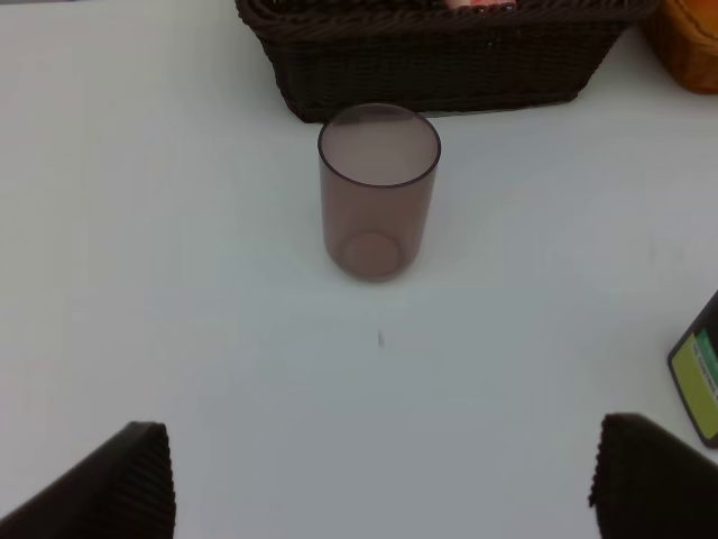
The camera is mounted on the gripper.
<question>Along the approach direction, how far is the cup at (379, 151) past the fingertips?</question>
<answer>roughly 29 cm</answer>
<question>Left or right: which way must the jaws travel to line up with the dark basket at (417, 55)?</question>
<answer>right</answer>
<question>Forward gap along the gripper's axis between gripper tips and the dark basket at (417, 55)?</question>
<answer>roughly 39 cm</answer>
